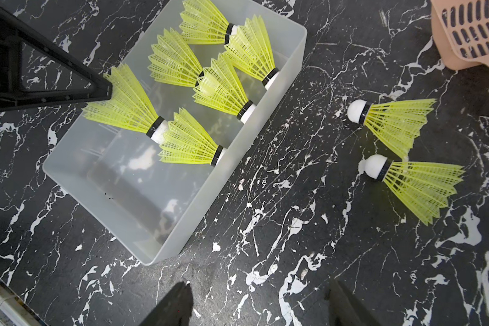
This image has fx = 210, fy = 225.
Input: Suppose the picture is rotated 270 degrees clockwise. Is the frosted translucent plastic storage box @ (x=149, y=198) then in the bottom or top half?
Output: bottom
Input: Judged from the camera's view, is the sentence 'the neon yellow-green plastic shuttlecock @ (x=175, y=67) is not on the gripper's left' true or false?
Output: false
